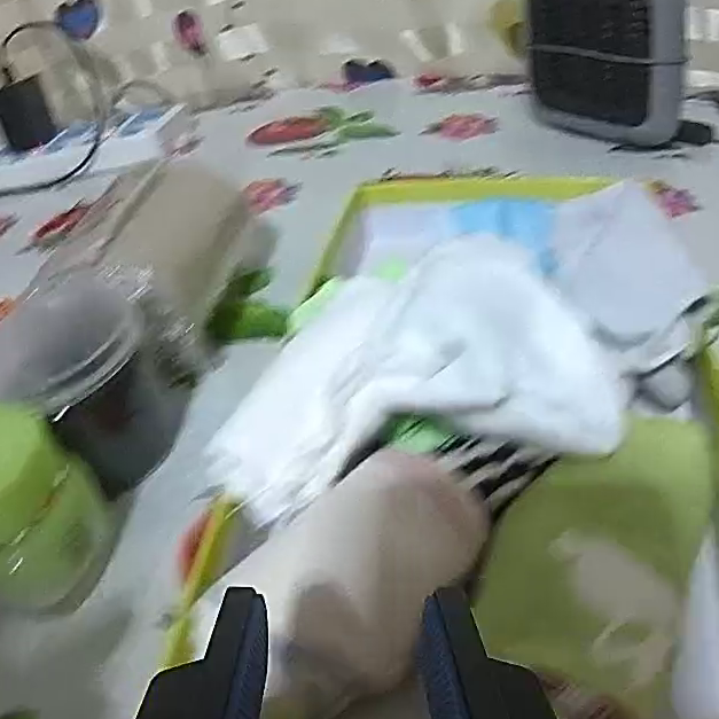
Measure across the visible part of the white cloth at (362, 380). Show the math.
Actual span ≈ 10.2 cm
Edge pixels: (239, 406), (589, 334)
Apparent span = √((589 - 239)² + (406 - 334)²) = 357 px
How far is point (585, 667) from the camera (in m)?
0.144
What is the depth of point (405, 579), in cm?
16.5
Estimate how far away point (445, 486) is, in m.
0.173
